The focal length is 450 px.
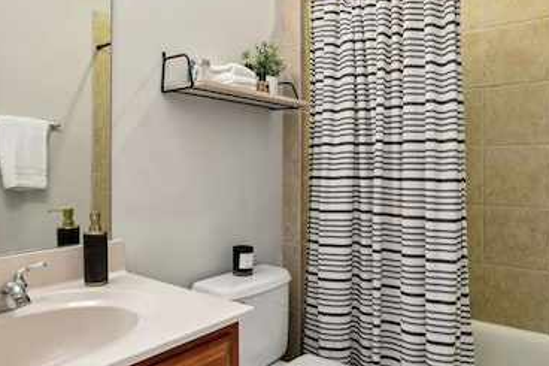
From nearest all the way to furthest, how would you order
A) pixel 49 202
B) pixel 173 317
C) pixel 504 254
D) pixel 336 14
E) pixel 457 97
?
pixel 173 317 < pixel 49 202 < pixel 457 97 < pixel 336 14 < pixel 504 254

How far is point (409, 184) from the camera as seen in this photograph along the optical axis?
167 centimetres

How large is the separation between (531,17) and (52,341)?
7.69ft

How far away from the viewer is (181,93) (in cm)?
164

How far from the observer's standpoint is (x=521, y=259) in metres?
2.19

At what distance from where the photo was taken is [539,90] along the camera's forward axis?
6.93ft

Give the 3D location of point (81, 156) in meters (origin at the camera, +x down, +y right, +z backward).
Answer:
(-0.08, -0.59, -1.36)

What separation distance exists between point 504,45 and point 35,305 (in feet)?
7.38

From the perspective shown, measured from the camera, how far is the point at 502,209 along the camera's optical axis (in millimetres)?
2231

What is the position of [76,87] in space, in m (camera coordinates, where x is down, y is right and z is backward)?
(-0.29, -0.60, -1.34)

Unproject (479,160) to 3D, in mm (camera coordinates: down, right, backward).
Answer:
(-117, 1032, -2281)

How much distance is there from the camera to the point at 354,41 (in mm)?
1837

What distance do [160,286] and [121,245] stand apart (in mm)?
230

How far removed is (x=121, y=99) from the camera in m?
1.45

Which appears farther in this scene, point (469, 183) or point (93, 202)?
point (469, 183)

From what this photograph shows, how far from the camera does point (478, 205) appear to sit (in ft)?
7.51

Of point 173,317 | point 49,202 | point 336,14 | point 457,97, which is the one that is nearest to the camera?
point 173,317

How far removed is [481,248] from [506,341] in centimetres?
43

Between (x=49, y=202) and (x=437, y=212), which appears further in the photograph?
(x=437, y=212)

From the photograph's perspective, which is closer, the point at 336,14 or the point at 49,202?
the point at 49,202

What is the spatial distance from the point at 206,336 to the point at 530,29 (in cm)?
205

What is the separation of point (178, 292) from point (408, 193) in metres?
0.90

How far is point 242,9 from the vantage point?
192 centimetres
